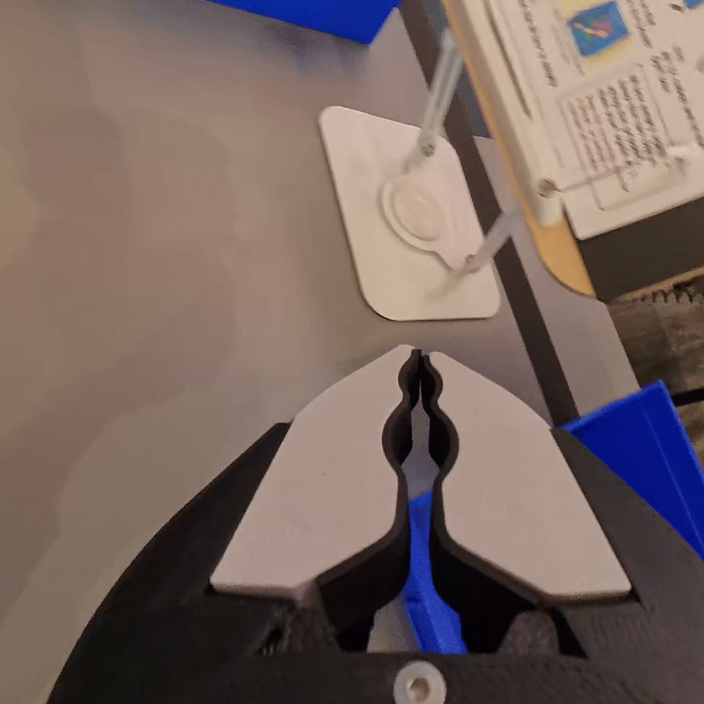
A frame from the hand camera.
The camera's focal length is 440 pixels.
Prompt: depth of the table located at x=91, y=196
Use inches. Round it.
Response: 13 in.

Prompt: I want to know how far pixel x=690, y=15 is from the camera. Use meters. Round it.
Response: 0.26 m.

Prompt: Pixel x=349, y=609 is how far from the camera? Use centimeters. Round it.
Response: 7 cm.

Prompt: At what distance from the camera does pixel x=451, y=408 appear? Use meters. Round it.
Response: 0.10 m.

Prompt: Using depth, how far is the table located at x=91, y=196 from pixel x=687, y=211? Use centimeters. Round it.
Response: 39 cm.

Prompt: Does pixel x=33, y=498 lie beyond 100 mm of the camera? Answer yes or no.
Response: Yes.

